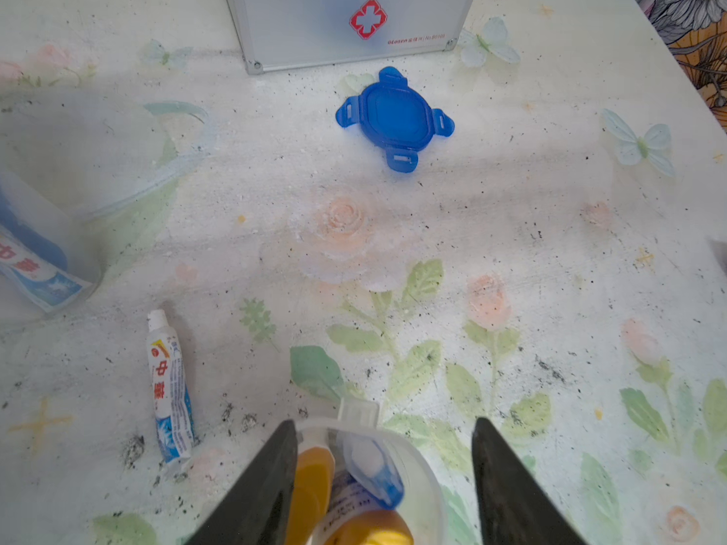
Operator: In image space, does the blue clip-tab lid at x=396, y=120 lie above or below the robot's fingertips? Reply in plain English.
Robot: The blue clip-tab lid at x=396, y=120 appears above the robot's fingertips in the picture.
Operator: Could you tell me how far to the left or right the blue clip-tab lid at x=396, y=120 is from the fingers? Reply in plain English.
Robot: 0.4 inches to the right, roughly.
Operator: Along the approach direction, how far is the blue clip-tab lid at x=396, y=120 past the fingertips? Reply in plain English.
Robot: Close to 12.2 inches.
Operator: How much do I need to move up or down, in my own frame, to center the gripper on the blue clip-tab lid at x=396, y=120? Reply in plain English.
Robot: Target offset 1.9 inches up.
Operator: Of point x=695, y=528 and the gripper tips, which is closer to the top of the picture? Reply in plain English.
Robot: The gripper tips are closer to the top edge than point x=695, y=528.
